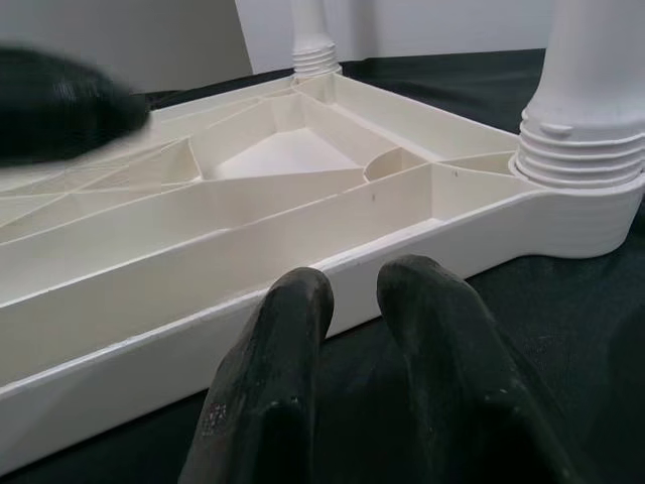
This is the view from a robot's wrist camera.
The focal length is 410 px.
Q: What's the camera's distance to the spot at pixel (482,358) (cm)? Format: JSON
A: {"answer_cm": 6.0}
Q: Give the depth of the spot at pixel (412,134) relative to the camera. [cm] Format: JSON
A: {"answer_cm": 28.2}
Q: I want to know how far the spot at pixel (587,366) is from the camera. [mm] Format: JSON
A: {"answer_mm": 124}
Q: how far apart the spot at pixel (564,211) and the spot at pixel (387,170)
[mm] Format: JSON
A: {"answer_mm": 94}
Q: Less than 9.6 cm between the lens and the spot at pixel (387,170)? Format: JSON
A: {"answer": false}
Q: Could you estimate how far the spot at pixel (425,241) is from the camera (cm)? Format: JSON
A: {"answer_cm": 14.4}
